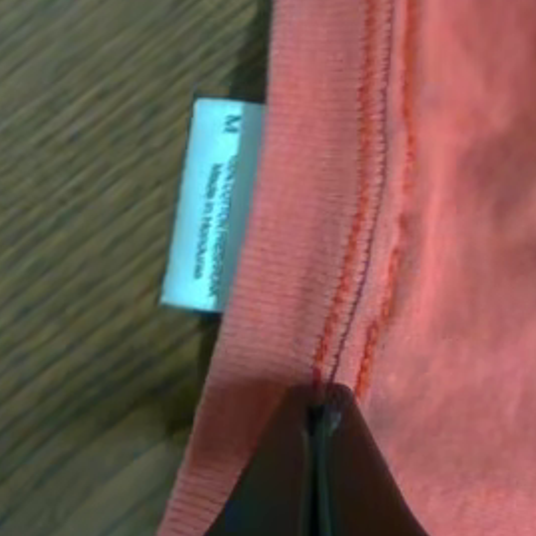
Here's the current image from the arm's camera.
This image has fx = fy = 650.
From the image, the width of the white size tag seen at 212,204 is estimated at 1.2cm.
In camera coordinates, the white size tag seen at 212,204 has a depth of 10.9cm.
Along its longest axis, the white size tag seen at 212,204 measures 3.7cm.
